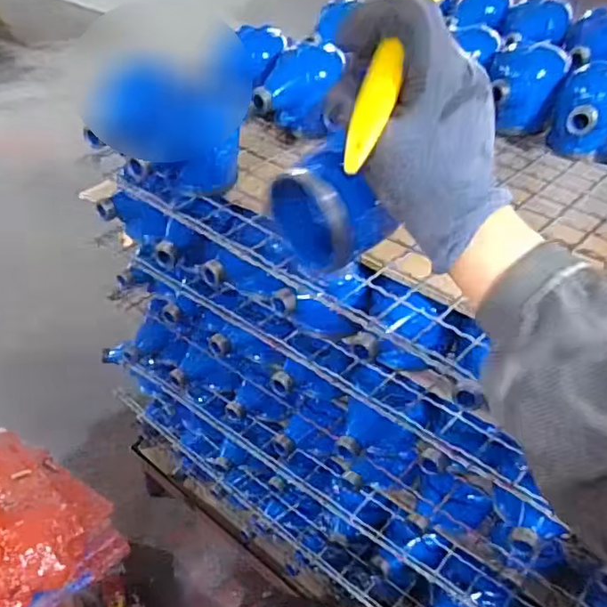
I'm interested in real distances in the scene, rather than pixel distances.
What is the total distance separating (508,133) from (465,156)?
0.444 metres

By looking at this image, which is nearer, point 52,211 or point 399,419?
point 399,419

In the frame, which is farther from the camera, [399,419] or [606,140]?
[606,140]

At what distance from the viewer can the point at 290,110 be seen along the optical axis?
71.4cm

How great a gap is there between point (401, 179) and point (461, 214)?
41 millimetres

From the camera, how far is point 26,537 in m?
0.641

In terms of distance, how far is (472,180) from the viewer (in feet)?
1.152

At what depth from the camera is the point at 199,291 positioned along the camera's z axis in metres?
0.659

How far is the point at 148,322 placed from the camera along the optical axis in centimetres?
78.1

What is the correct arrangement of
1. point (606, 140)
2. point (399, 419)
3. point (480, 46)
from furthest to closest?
point (480, 46)
point (606, 140)
point (399, 419)

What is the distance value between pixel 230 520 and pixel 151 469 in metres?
0.221

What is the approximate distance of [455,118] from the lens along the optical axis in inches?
13.66

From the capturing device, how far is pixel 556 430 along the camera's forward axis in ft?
1.104

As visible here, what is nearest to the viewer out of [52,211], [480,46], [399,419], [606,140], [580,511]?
[580,511]

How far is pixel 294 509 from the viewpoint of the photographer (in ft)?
2.514

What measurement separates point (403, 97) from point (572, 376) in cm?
17.8

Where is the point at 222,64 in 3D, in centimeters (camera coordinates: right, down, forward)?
(-10.1, -27.3, 74.1)

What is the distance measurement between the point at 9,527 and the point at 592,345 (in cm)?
65.4

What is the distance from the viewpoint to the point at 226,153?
0.638m

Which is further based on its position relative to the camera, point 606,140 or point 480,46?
point 480,46

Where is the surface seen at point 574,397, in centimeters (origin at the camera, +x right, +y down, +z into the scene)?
(14.1, 5.3, 32.5)

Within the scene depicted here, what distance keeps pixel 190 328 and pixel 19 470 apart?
31.7cm

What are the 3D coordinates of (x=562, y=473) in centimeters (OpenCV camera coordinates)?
(14.4, 9.9, 33.9)
